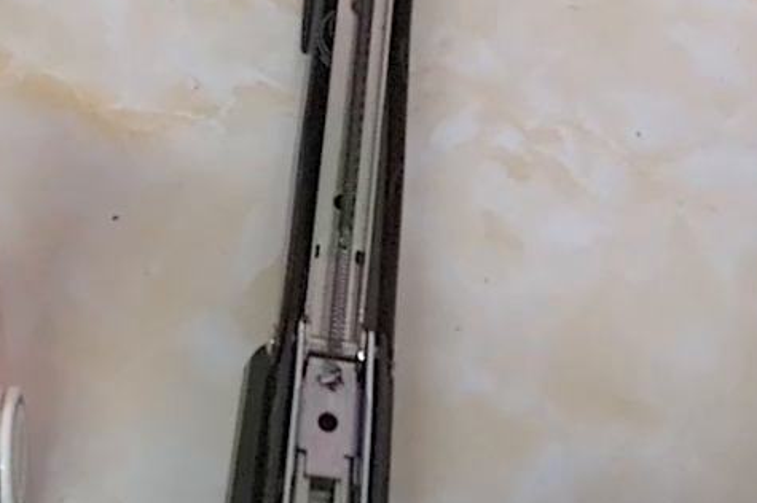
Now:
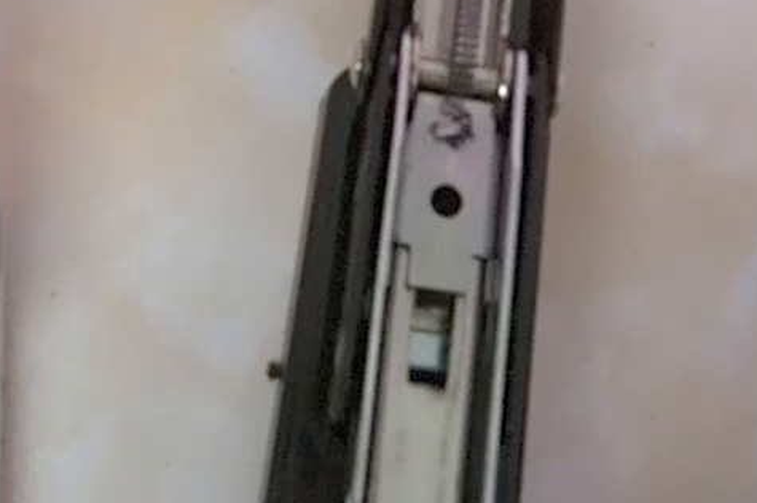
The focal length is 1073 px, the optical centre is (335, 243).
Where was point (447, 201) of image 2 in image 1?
[328, 422]
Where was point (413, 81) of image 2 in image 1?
[306, 350]
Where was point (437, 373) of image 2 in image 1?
out of view
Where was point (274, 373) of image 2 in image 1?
out of view
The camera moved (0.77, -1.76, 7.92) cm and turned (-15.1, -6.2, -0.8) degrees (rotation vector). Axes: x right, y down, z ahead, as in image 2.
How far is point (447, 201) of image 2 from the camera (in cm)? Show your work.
Match in image 1: (328, 422)
Lens distortion: small, but non-square pixels can throw off triangulation
Estimated depth ≈ 12.7 cm
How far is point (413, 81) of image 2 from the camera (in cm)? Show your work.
Match in image 1: (306, 350)
Lens distortion: small, but non-square pixels can throw off triangulation
Estimated depth ≈ 12.9 cm
